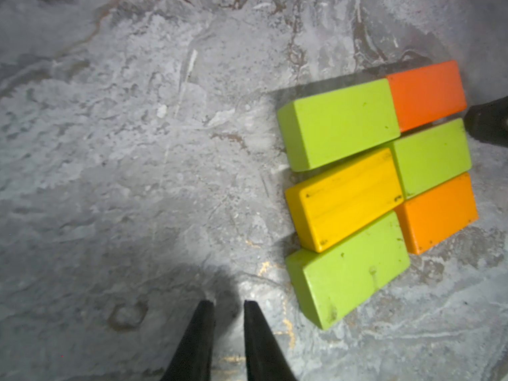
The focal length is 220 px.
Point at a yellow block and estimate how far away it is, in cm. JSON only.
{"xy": [340, 200], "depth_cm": 10.2}
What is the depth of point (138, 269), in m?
0.087
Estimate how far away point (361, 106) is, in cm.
10.6
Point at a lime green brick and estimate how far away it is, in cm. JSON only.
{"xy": [335, 278], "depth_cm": 9.8}
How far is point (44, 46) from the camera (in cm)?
7.9
